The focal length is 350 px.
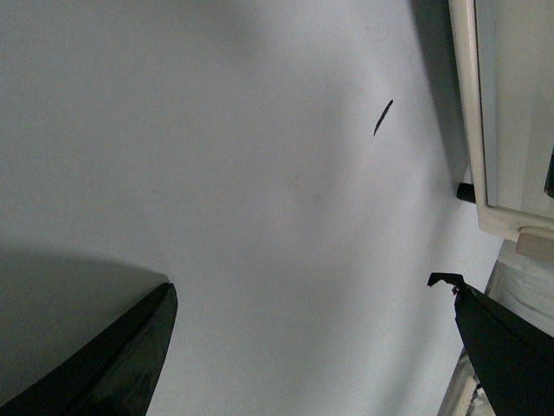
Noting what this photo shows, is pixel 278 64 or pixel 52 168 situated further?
pixel 278 64

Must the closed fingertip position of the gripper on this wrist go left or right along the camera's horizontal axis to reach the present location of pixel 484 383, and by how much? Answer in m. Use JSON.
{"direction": "right", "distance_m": 0.043}

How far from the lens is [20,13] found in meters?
0.062

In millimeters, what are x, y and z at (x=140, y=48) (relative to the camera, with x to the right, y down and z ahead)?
(-31, -37, 77)

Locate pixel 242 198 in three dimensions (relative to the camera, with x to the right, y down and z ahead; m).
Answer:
(-0.011, -0.005, 0.112)

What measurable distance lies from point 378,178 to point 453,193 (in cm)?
16.1

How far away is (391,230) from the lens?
0.218 meters

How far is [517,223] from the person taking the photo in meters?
0.257

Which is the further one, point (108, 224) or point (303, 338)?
point (303, 338)

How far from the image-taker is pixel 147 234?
0.297ft

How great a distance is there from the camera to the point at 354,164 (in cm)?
15.8

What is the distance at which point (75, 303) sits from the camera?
82mm

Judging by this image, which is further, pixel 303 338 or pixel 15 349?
pixel 303 338

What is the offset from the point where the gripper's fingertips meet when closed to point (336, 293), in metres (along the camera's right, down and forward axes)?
(0.022, 0.021, 0.080)

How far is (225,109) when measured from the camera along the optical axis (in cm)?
9.7

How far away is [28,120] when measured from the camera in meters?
0.067

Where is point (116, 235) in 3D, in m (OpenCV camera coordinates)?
(-0.040, 0.005, 0.085)

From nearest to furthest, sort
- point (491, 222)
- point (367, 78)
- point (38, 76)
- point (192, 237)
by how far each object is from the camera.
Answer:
point (38, 76), point (192, 237), point (367, 78), point (491, 222)

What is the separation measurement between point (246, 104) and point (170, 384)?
0.294 feet

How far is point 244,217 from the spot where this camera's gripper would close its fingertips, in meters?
0.030

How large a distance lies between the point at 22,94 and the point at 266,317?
4.22 inches

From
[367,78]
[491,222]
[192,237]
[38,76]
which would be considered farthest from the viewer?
[491,222]

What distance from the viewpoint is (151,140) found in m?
0.085

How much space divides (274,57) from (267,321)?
98 millimetres

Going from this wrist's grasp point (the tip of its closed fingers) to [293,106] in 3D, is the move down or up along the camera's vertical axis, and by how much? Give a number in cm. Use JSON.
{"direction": "up", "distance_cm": 5.8}

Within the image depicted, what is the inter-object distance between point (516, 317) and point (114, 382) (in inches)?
3.59
